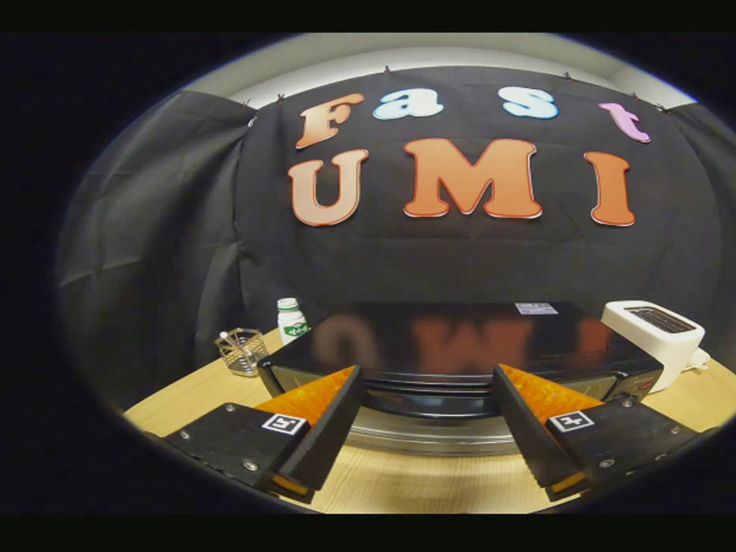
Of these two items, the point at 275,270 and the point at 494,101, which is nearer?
the point at 494,101

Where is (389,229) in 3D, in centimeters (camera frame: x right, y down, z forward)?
(5.8, -15.3, 72.0)

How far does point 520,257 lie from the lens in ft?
1.948

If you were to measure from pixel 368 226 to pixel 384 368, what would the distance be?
593mm

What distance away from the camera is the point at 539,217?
55.2 centimetres

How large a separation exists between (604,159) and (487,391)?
807mm

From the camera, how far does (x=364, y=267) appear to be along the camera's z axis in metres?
0.775

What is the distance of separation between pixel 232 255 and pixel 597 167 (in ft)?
4.289

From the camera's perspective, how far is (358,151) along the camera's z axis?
2.348 feet

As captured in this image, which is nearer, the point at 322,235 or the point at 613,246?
the point at 613,246

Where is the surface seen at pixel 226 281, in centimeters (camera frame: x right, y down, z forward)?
(-56.7, 1.7, 91.0)

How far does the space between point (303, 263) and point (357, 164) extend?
0.402 metres

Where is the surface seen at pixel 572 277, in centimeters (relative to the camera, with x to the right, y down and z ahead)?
(55.1, -0.1, 54.0)

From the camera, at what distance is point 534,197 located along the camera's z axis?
54.9 centimetres

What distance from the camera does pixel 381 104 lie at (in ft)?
2.192

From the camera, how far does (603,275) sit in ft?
1.630

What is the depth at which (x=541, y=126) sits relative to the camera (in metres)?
0.492

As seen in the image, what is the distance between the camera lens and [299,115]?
30.79 inches

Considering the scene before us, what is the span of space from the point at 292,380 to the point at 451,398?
147mm

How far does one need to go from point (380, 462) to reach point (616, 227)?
32.98 inches

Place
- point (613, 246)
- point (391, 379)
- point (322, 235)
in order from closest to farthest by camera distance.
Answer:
point (391, 379)
point (613, 246)
point (322, 235)

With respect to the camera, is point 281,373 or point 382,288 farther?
point 382,288

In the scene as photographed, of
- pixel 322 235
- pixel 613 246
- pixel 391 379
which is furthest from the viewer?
pixel 322 235
